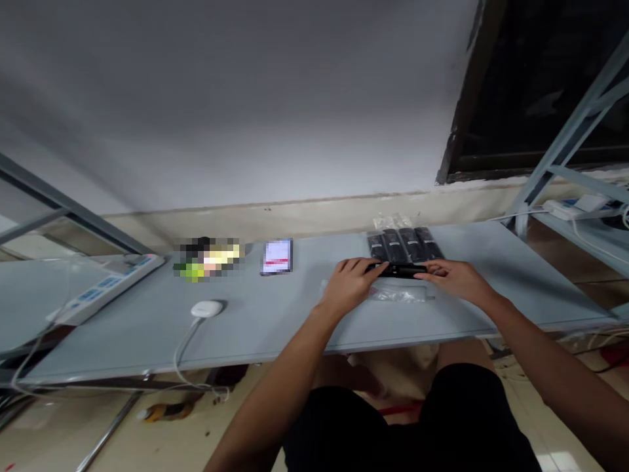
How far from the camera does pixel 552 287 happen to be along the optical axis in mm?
349

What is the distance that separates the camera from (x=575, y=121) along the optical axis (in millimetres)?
302

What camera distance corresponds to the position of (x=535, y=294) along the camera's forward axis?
35.7 centimetres

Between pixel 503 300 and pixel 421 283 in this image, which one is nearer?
pixel 503 300

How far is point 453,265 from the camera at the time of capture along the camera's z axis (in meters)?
0.344

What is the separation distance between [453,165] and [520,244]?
35.5cm

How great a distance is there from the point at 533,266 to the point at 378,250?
375 mm

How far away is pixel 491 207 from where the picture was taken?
1.850 feet

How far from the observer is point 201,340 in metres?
0.479

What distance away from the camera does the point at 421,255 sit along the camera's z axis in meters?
0.495

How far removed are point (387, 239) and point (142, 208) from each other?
0.734m

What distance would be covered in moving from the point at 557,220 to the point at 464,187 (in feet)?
0.910

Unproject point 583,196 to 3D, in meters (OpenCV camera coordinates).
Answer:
(0.716, -0.141, 0.410)

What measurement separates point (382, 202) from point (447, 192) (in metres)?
0.202

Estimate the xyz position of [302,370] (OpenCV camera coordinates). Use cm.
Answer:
(-1.4, 26.8, 33.3)

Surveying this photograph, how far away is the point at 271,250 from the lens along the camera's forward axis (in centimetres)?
66.2

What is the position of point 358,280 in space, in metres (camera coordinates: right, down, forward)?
(0.083, 0.107, 0.377)

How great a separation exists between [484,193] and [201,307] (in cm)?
84.3

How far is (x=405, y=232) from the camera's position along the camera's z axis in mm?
589
